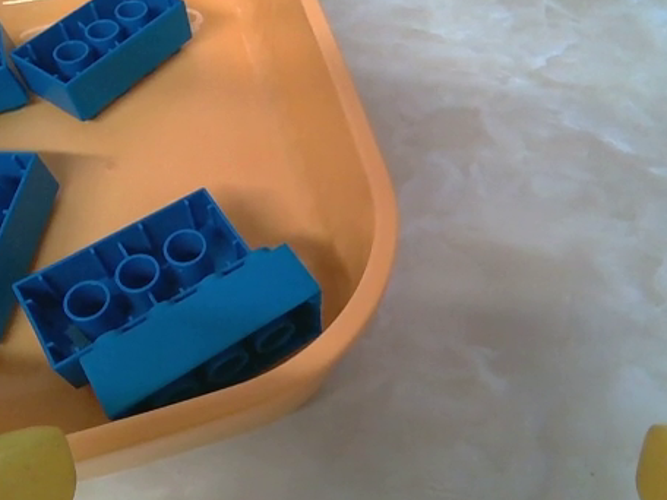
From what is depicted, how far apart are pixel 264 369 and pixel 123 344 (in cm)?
4.1

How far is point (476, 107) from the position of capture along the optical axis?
247 mm

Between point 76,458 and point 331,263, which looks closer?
point 76,458

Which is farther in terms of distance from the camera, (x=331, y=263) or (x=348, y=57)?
(x=348, y=57)

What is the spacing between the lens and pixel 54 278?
0.175 m

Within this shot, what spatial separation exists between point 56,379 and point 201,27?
167 millimetres

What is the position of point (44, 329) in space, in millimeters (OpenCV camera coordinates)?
(-83, 23, 167)

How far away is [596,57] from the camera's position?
0.868 ft

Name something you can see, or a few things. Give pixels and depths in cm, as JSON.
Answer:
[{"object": "orange tray", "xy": [325, 101], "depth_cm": 17.3}, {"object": "blue bricks", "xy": [107, 41], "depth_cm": 22.8}]

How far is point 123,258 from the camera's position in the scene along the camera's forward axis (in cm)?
18.3

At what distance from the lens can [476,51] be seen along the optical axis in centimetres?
26.5

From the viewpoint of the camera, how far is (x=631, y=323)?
19.6 centimetres

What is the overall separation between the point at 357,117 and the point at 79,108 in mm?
126

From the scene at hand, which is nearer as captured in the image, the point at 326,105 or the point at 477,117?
the point at 326,105

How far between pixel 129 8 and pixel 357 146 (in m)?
0.149

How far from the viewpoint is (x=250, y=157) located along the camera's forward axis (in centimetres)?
22.6

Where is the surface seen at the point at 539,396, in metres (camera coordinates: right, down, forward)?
(0.066, 0.047, 0.183)

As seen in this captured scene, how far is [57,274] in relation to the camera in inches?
6.89
